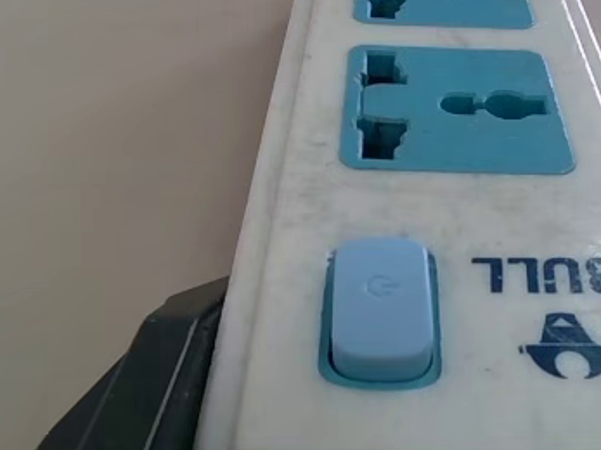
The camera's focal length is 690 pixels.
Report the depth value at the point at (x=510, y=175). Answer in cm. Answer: Maybe 8.9 cm.
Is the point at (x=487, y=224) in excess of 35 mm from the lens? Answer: yes
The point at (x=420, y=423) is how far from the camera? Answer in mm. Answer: About 65 mm.
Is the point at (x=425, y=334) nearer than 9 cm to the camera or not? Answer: yes
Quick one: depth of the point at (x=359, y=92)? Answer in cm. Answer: It's roughly 10.4 cm from the lens.
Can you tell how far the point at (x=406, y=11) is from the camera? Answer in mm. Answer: I'd say 122 mm.
